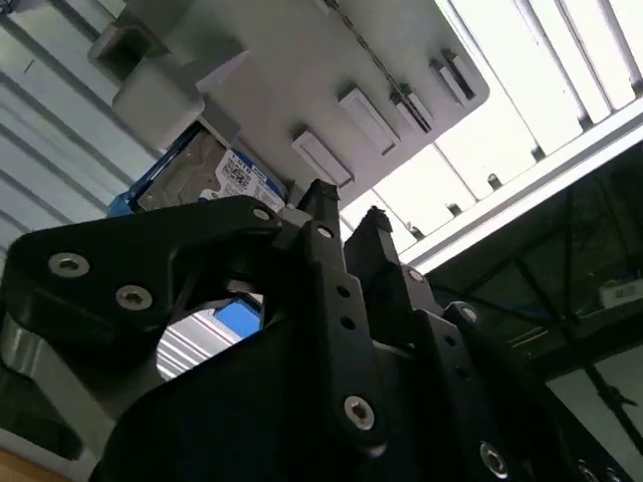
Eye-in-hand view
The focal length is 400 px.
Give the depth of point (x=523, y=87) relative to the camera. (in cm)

30.0

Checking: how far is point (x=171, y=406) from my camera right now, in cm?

6.0

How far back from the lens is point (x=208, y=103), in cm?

29.4

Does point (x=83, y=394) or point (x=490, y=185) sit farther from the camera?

point (x=490, y=185)

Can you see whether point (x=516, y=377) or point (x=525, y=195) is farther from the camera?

point (x=525, y=195)

